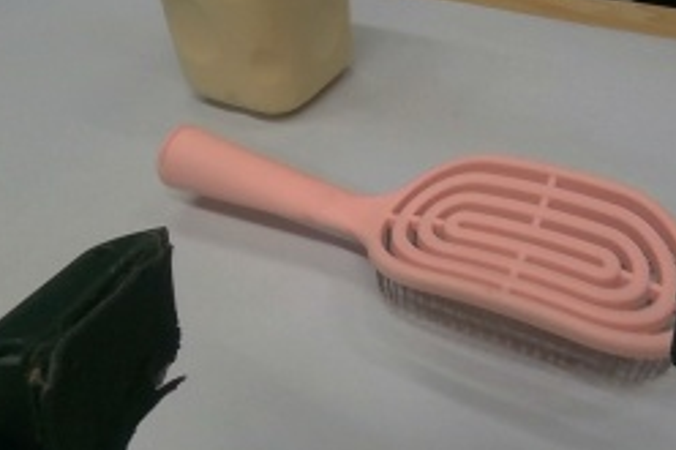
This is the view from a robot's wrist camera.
Ignore everything else; how wide is the brush handle @ x=205, y=167? I need it in centimetres. Roughly is fine. Don't use digits. -> Two centimetres.
Nearer to camera: the brush handle @ x=205, y=167, or the hairbrush @ x=527, y=252? -> The hairbrush.
